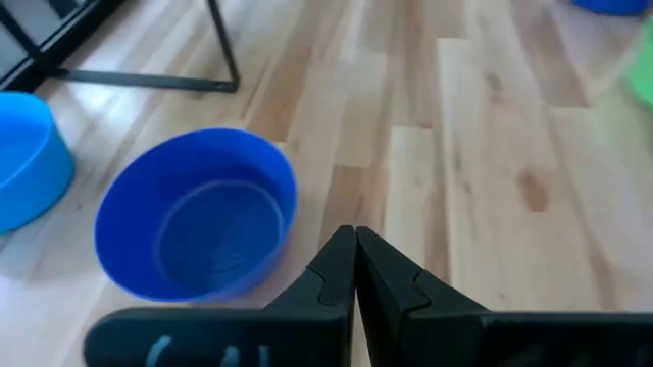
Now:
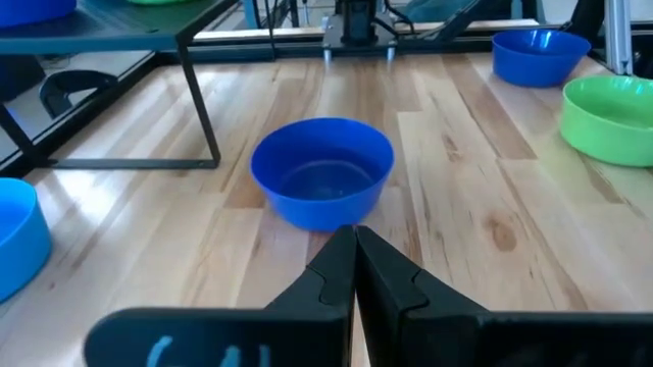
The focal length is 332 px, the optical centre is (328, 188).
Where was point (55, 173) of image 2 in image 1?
[68, 86]
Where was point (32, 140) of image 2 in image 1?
[39, 46]
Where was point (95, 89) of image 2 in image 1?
out of view
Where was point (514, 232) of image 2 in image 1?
[548, 191]
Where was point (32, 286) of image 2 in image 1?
[61, 206]
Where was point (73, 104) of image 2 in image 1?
[80, 3]
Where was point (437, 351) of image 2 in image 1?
on the gripper
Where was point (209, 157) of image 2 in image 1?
[228, 78]
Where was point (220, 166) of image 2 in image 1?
[240, 89]
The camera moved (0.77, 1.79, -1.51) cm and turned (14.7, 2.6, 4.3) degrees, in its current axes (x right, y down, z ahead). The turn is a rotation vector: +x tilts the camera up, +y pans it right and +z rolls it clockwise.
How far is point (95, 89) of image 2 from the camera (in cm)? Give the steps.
Match in image 1: out of view, so can't triangulate
Depth ≈ 45.5 cm
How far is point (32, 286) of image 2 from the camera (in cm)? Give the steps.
Match in image 1: (61, 206)
Lens distortion: small
Without the rotation = (61, 206) rotated by (-14.7, -2.6, -4.3) degrees = (24, 320)
Parallax in y = 320 - 286 = 34 px
Pixels from centre = 320 - 188 = 132 px
Depth = (focal length · move down - pixels from centre · move ahead) / parallax = (332 · 1.79 - 132 · (-1.51)) / 34 = (594.28 - (-199.32)) / 34 = 793.6 / 34 = 23.3 cm
